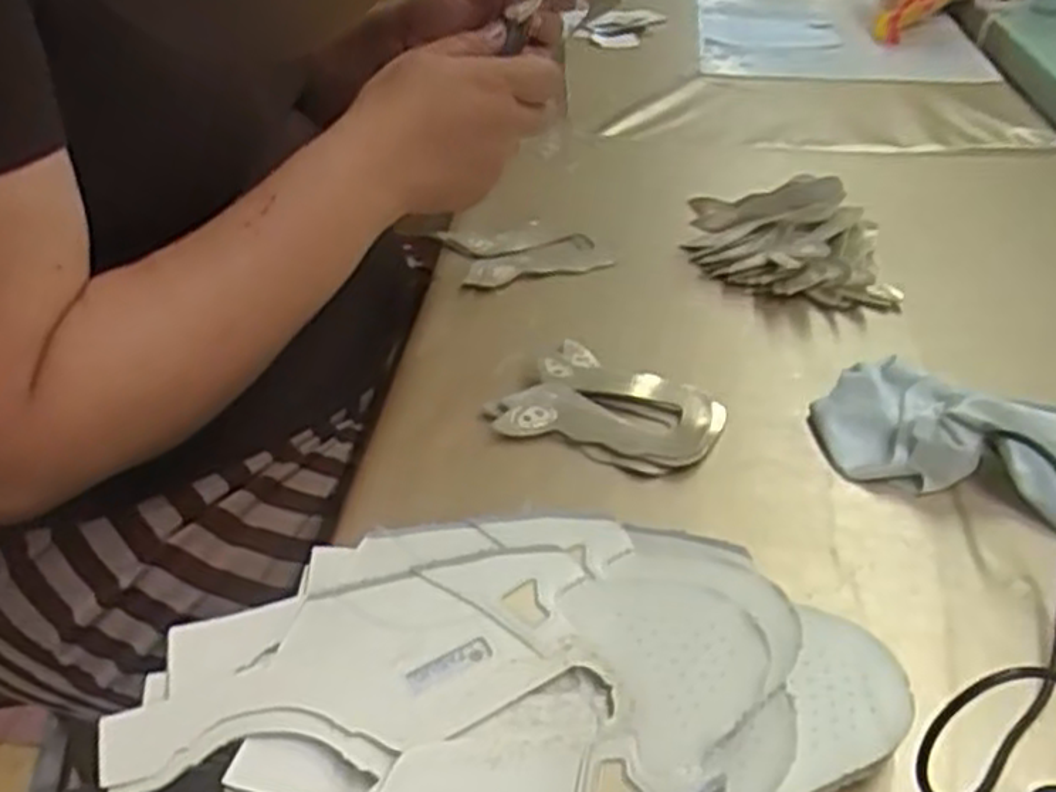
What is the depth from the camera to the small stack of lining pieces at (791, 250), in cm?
65.6
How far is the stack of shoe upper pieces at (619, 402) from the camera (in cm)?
53.8
